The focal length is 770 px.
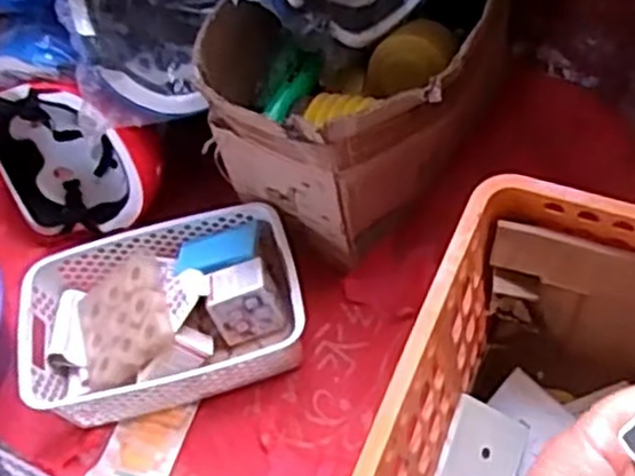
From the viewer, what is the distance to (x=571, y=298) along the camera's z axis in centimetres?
71.9

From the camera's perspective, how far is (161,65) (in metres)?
0.927

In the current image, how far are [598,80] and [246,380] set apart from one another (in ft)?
1.940

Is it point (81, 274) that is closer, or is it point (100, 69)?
point (100, 69)

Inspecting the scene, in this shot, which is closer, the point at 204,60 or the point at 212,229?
the point at 204,60

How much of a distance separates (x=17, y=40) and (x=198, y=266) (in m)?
0.343

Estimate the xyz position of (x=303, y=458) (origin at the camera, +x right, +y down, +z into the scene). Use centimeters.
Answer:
(-1.1, 23.4, 84.4)

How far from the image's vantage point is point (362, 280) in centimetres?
92.9

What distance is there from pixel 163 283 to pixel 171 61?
262 millimetres

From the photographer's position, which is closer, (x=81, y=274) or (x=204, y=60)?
(x=204, y=60)

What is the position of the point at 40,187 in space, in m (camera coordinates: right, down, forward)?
(-0.362, -0.069, 1.080)

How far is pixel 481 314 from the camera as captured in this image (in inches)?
29.38

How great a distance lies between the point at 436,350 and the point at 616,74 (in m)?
0.554

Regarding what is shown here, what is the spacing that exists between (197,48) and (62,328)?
358mm

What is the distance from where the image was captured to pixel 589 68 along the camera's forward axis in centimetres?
98.8

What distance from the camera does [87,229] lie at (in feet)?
3.391

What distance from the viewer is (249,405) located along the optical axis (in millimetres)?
892

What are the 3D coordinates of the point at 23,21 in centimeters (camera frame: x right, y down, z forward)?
(-33.9, -25.5, 94.3)

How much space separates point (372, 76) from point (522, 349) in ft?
1.125

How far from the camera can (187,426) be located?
897mm

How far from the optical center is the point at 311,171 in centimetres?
80.8
